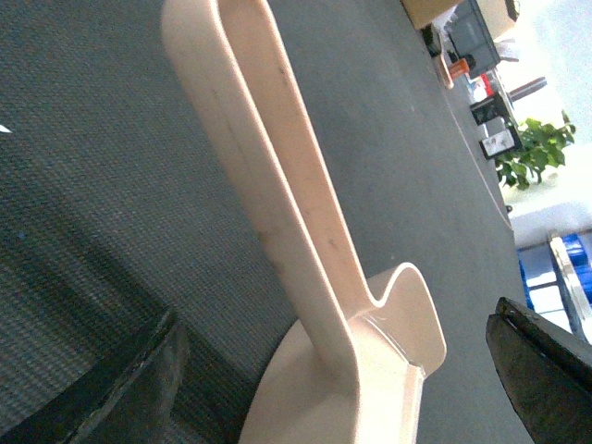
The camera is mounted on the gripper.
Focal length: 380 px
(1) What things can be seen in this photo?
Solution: A beige scoop-like tool, a dark grey surface, two black gripper fingers, green leaves, a blue item and some blurry background objects.
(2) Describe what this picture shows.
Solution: A beige scoop-like tool with a long handle lies on a dark grey surface between two black gripper fingers, with blurry items and some green leaves in the background.
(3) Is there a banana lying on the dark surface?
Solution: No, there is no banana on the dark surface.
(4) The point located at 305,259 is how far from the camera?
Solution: The point located at 305,259 sits about 11.0 centimeters away.
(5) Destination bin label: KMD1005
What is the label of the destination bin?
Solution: KMD1005
